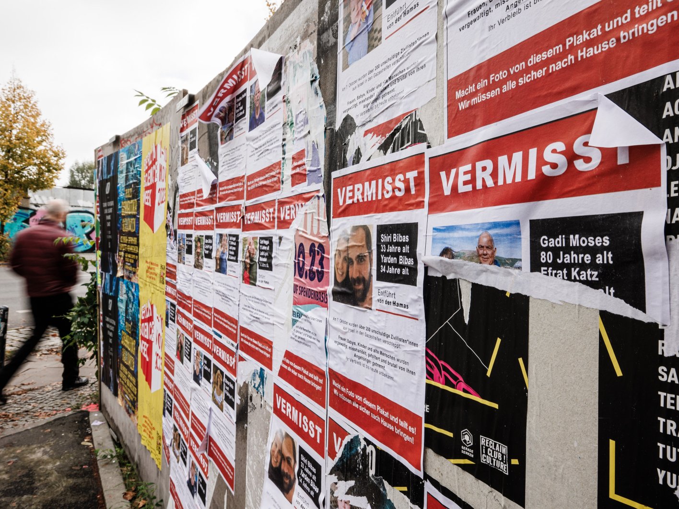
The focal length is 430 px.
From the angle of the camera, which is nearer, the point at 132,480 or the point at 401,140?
the point at 401,140

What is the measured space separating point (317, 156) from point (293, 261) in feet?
1.38

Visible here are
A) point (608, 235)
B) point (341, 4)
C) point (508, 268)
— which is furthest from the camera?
point (341, 4)

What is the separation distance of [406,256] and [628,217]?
0.52 metres

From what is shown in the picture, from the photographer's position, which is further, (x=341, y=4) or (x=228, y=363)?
(x=228, y=363)

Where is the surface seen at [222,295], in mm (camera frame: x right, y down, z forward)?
(-644, 225, 2345)

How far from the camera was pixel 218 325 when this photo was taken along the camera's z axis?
2378 mm

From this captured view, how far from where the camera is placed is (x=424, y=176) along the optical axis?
1.06 meters

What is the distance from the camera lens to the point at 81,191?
104 ft

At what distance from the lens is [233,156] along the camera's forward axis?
227cm

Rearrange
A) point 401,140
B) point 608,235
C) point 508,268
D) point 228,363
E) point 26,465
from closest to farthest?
1. point 608,235
2. point 508,268
3. point 401,140
4. point 228,363
5. point 26,465

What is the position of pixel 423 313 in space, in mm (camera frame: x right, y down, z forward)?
(207, 146, 1073)

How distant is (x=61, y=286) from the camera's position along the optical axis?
15.5 feet

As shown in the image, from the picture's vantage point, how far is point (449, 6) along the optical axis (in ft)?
3.33

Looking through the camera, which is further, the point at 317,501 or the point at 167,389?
the point at 167,389

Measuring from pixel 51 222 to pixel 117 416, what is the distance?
2239 millimetres

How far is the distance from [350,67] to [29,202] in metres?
31.4

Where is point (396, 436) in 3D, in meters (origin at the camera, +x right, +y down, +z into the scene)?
(0.15, 0.49, 1.15)

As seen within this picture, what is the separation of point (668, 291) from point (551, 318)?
0.62ft

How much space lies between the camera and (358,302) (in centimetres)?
130

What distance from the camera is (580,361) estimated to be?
762 millimetres

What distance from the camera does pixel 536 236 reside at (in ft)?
2.66

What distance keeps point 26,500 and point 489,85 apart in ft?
14.1
